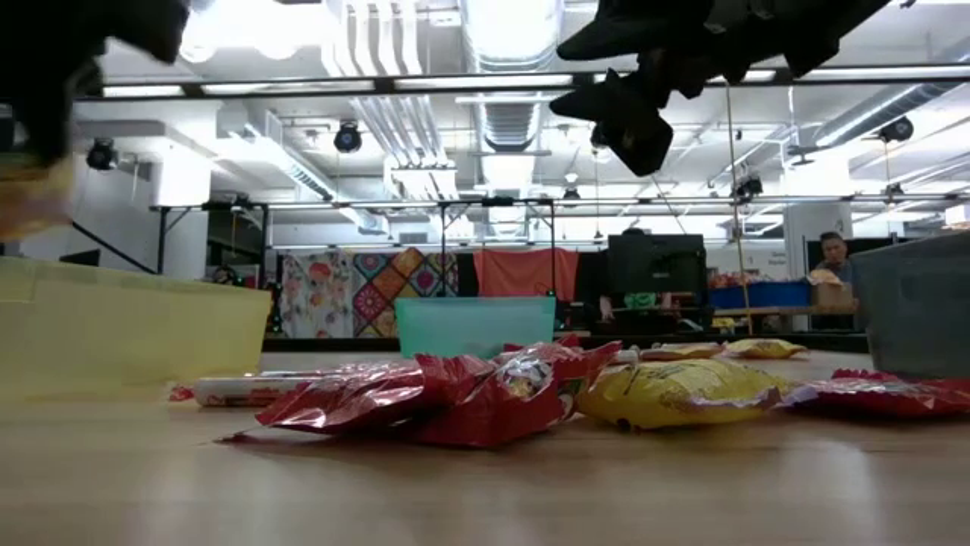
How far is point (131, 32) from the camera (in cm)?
35.2
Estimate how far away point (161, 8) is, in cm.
34.2
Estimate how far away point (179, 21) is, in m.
0.351
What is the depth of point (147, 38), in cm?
35.5
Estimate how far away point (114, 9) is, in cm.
32.7
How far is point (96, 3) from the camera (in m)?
0.274
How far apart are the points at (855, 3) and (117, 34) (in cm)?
53.3
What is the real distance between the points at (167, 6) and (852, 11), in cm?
49.0
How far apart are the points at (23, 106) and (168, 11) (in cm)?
11.0
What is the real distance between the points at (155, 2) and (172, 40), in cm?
2.5
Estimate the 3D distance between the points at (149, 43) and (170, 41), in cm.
2.9
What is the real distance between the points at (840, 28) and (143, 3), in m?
0.507
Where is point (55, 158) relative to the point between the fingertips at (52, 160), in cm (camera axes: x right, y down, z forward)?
0.4, 0.0, -0.3
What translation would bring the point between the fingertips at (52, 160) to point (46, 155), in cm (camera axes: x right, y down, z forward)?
0.1, -0.2, -0.6
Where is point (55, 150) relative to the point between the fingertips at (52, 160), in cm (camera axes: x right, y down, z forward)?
0.5, -0.5, -0.4
